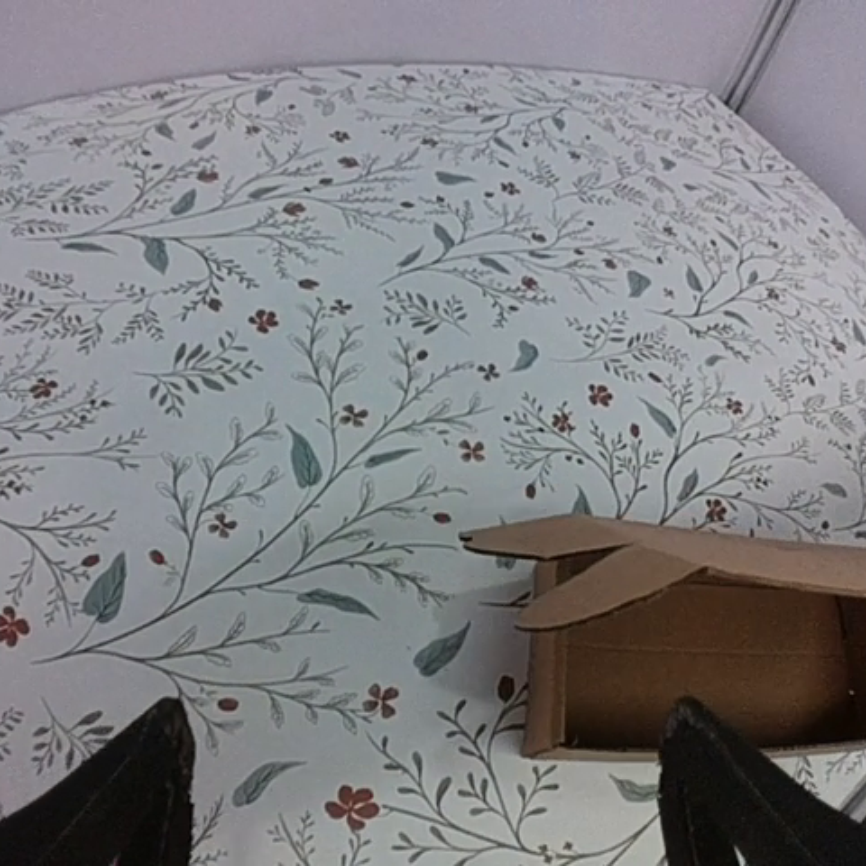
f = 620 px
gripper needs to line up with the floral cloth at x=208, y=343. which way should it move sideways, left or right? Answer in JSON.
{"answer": "left"}
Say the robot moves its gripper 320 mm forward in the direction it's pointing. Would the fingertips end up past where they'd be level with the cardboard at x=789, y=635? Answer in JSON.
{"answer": true}
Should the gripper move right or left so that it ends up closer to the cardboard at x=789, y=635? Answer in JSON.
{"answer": "right"}
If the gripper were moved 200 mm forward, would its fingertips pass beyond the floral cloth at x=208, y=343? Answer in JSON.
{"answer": false}
